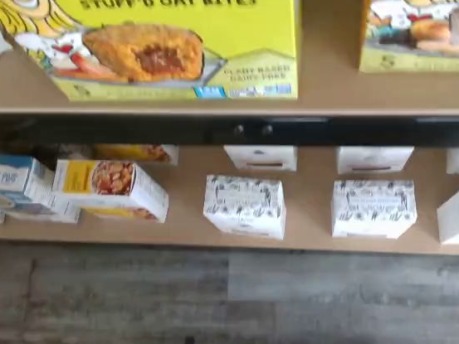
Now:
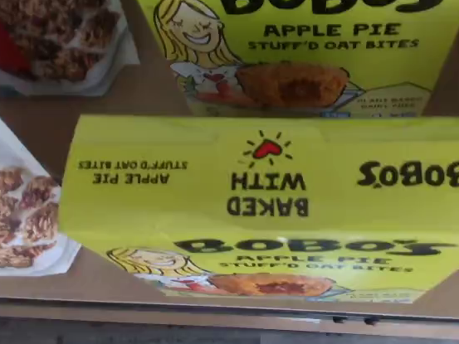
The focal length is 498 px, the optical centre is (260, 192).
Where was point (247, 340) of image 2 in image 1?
[216, 260]
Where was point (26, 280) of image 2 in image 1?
out of view
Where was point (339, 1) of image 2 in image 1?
out of view
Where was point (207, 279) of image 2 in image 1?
[86, 44]
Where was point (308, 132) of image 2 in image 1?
out of view
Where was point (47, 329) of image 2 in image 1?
[22, 253]
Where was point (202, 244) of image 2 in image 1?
out of view
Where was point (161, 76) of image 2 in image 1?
out of view
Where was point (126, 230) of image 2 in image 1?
out of view
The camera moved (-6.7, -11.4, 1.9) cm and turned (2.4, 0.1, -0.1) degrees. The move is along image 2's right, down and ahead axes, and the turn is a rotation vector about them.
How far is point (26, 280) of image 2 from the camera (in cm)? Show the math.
In image 1: out of view, so can't triangulate
Depth: about 33.7 cm
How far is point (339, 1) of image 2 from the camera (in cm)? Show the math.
In image 1: out of view, so can't triangulate
Depth: about 23.1 cm
